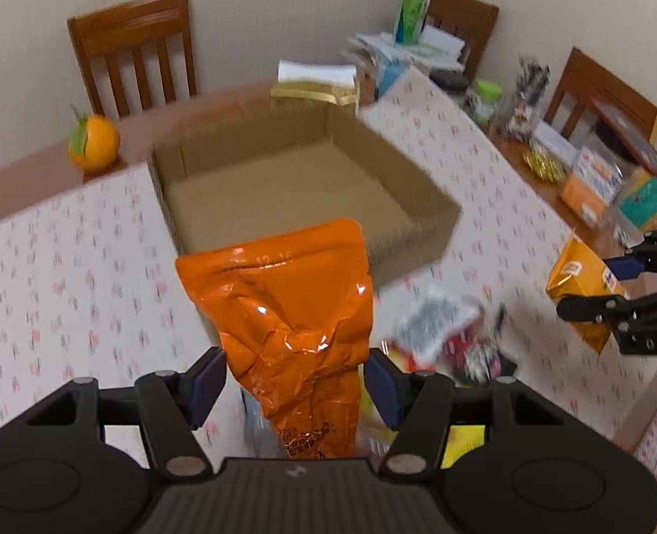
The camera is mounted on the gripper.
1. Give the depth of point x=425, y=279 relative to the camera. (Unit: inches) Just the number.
14.9
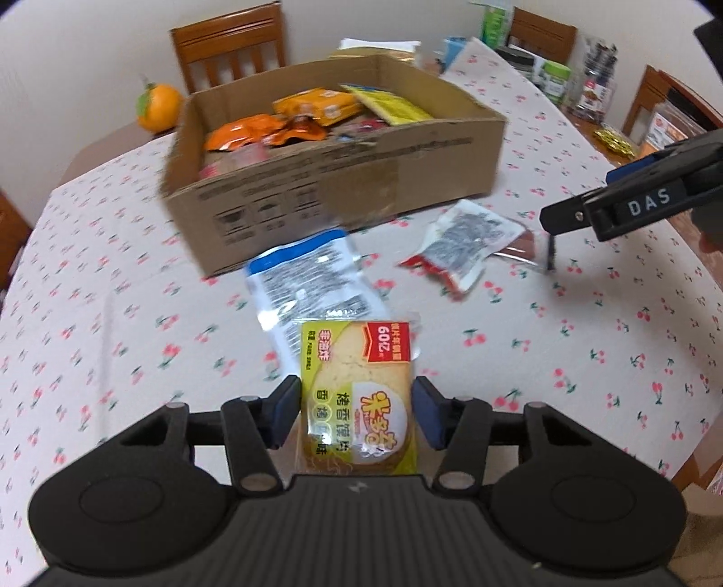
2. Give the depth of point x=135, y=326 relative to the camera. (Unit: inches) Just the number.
8.2
